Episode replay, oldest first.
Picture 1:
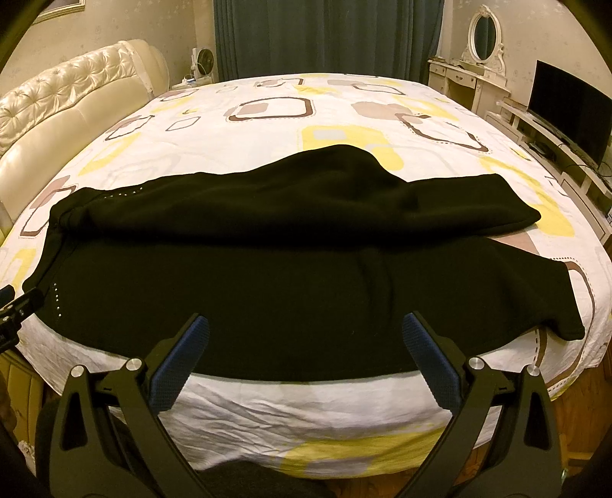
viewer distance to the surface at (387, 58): 82.8 inches.
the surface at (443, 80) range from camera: 72.7 inches.
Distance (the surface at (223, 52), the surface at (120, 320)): 125.6 inches.
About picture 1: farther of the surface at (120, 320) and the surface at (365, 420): The surface at (120, 320).
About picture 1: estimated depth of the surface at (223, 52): 79.5 inches.
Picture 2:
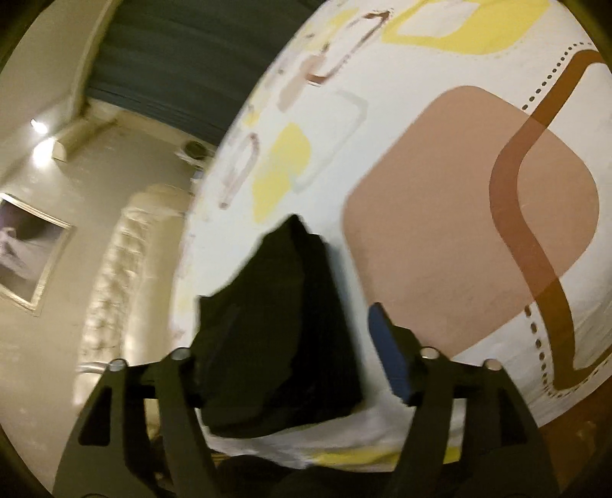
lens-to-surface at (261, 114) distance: 29.2 inches.
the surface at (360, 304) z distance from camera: 7.0 inches.
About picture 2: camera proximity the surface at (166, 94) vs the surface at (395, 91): The surface at (395, 91).
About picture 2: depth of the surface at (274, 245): 8.2 inches.
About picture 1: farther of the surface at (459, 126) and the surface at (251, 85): The surface at (251, 85).
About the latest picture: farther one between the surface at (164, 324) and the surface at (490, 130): The surface at (164, 324).
